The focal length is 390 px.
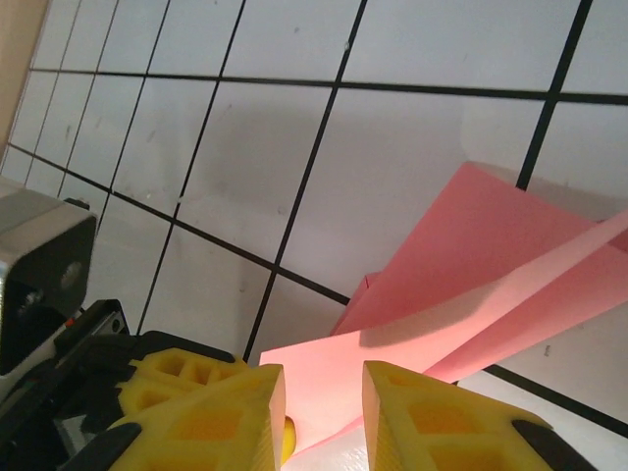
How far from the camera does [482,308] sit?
135 millimetres

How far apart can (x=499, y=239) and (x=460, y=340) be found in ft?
0.130

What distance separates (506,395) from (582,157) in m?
0.086

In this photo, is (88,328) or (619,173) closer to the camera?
(619,173)

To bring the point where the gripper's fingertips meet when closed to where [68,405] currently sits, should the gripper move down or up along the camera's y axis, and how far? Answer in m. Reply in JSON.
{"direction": "down", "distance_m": 0.023}

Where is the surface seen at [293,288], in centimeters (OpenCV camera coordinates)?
(-1.0, 2.5, 19.4)

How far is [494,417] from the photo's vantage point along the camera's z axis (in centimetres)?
6.3

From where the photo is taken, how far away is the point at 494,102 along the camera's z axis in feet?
0.497

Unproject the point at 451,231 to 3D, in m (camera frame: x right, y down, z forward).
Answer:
(0.055, -0.003, 0.153)

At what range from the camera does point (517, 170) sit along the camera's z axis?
14.3 cm

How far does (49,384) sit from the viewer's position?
0.132 m

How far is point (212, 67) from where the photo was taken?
265 millimetres

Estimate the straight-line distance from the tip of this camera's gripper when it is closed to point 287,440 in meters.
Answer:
0.059

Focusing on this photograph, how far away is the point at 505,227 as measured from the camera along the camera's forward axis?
0.463ft

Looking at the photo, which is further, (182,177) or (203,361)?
(182,177)

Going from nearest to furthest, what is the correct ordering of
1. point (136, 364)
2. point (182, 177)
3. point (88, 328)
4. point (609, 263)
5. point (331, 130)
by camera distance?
1. point (609, 263)
2. point (136, 364)
3. point (88, 328)
4. point (331, 130)
5. point (182, 177)

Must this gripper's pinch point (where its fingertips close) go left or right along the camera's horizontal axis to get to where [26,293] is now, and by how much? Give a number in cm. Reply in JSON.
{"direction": "left", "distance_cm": 8.2}

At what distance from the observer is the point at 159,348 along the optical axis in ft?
0.508

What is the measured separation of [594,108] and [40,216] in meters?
0.180

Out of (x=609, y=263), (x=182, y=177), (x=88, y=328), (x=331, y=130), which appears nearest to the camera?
(x=609, y=263)

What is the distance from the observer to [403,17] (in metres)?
0.182

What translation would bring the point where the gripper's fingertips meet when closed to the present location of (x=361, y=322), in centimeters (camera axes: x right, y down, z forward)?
(1.9, 0.2, 7.6)

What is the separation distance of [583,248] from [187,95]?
0.257 m

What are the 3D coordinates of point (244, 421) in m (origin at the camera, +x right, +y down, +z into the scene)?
(-0.012, 0.031, 0.065)

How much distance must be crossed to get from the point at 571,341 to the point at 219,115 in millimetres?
225

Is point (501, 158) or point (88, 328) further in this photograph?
point (88, 328)
